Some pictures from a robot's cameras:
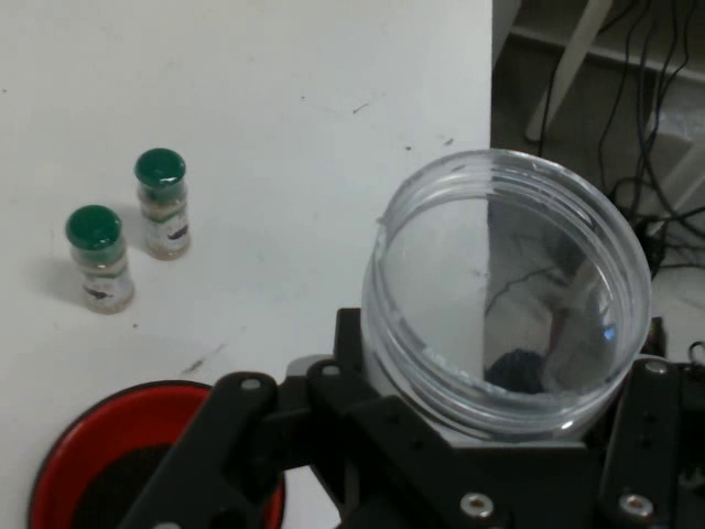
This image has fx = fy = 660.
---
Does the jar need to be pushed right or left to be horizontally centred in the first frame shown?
Right.
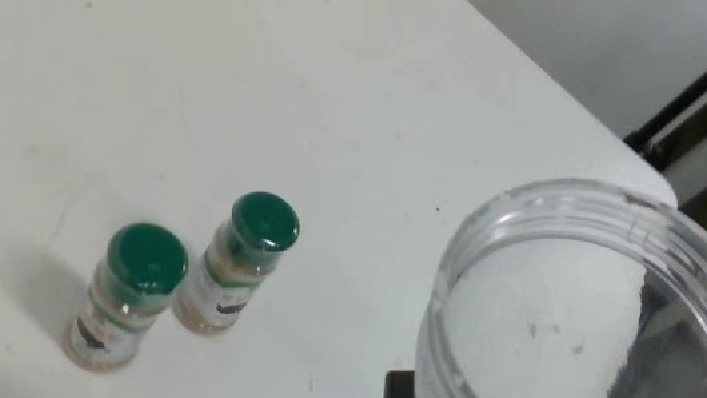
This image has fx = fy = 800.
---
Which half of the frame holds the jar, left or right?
Left.
